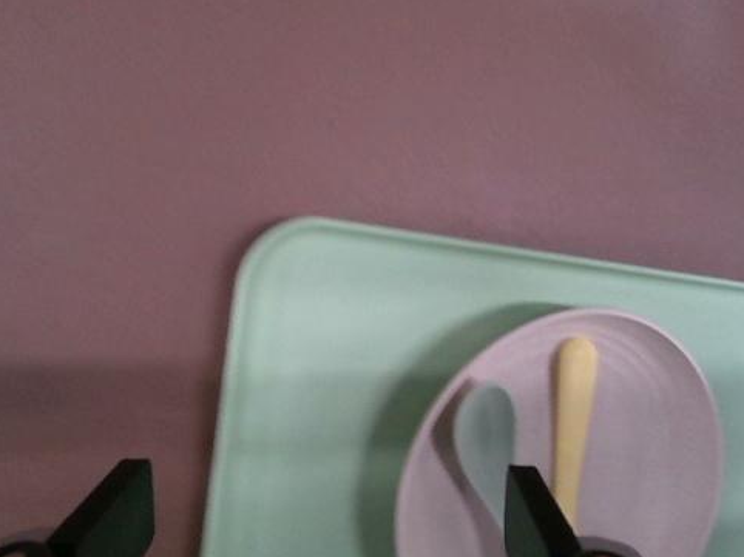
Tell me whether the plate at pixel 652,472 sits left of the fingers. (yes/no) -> no
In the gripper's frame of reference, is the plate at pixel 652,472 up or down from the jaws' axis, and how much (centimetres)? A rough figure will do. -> down 7 cm
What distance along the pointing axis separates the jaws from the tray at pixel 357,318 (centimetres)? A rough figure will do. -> 13 cm
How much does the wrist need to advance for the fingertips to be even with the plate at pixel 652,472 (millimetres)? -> 165 mm
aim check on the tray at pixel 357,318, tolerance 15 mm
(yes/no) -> no
